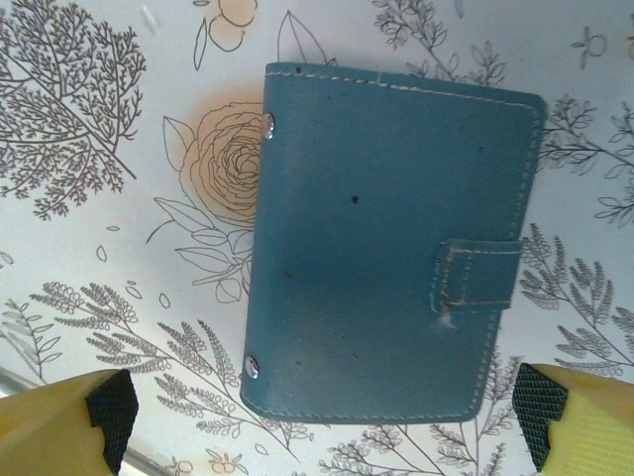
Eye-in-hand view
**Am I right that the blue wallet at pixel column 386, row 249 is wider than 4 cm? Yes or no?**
yes

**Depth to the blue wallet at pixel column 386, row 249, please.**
about 11.1 cm

